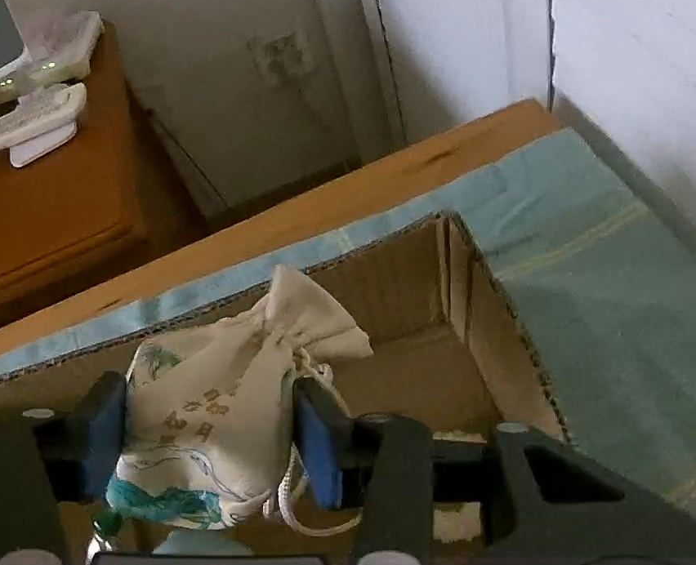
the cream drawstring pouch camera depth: 14 cm
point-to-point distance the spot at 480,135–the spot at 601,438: 18 cm
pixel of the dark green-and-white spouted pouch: not in frame
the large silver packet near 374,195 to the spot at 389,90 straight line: not in this picture
